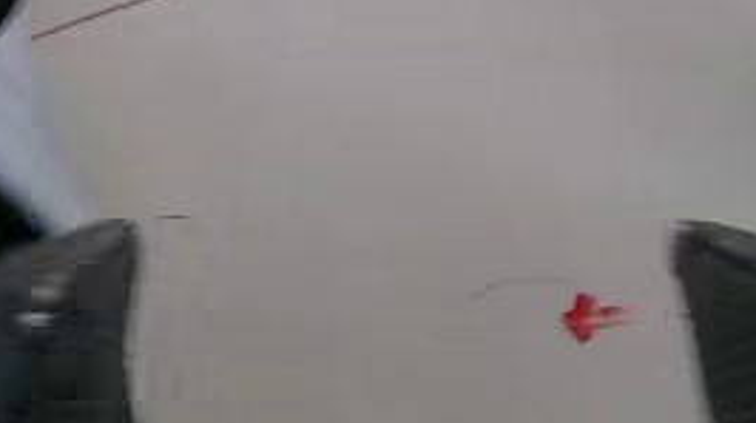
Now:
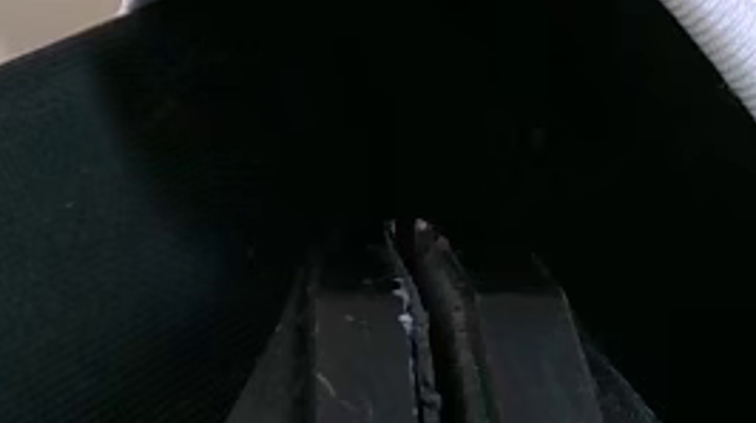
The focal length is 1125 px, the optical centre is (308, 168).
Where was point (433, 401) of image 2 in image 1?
on the gripper
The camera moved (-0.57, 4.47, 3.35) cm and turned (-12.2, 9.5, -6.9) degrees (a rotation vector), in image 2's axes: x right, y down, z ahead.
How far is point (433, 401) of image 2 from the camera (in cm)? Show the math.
Match in image 1: it moves with the camera, so can't triangulate
Estimated depth ≈ 7.1 cm
